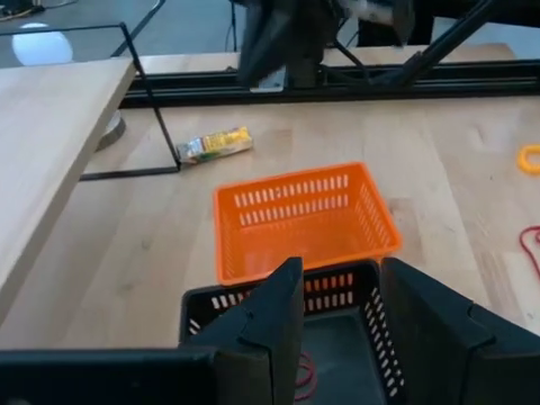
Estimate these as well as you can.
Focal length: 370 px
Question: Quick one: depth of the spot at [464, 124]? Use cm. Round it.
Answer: 47cm

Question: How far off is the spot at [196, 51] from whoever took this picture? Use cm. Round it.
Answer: 260cm

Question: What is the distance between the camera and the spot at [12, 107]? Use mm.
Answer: 334mm

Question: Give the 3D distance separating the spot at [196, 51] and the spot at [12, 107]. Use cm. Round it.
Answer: 248cm

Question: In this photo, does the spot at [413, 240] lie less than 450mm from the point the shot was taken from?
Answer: yes

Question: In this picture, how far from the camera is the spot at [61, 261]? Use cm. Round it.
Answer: 40cm

